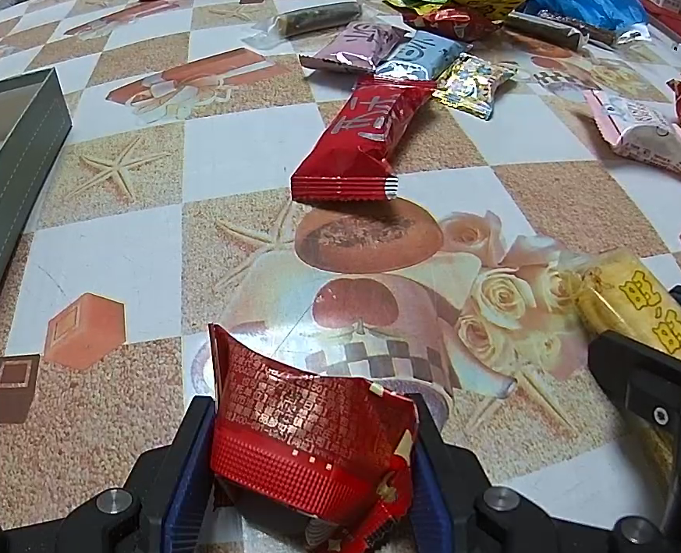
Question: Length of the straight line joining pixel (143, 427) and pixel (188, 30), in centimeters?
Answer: 28.2 cm

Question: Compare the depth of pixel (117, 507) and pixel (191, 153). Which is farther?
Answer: pixel (191, 153)

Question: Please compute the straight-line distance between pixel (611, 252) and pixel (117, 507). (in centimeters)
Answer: 18.3 cm

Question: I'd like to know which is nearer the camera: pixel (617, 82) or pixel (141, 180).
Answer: pixel (141, 180)

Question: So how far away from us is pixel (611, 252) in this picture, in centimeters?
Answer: 16.8 cm

